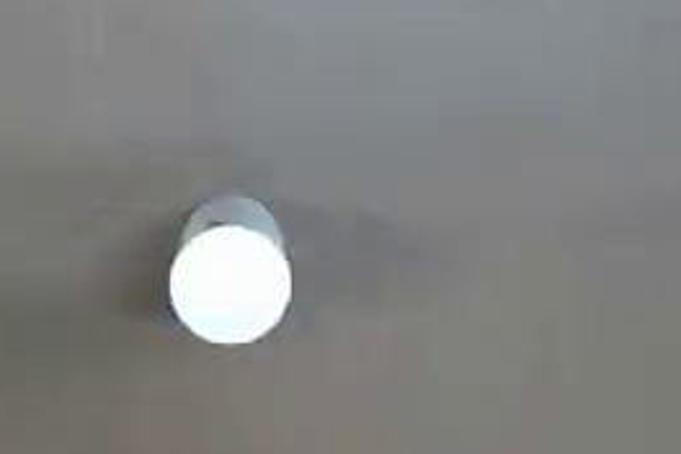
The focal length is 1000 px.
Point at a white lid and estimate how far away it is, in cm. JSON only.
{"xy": [230, 272], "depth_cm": 48.0}
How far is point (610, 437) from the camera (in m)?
0.60
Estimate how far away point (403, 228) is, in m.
0.59
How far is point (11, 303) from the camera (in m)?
0.58
